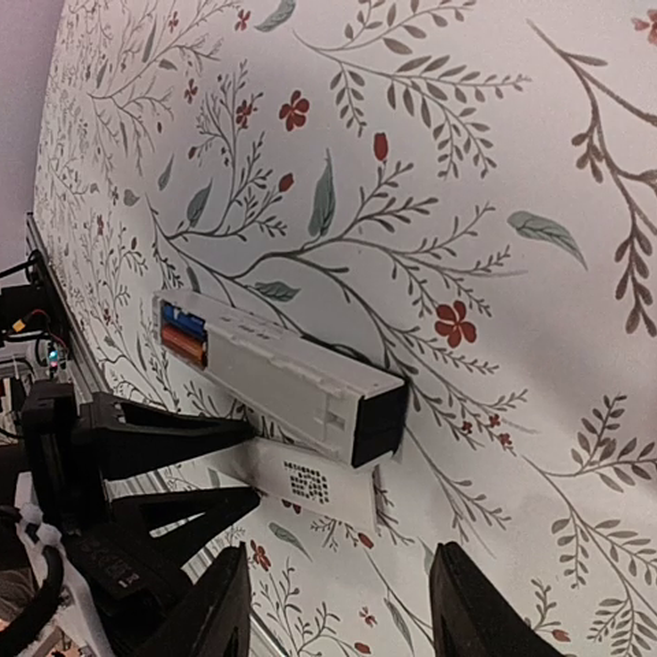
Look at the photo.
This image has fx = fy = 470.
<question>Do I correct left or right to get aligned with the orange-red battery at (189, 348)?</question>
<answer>Left</answer>
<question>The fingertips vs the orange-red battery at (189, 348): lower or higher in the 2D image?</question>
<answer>Lower</answer>
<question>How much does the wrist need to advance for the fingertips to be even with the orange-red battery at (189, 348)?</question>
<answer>12.4 cm</answer>
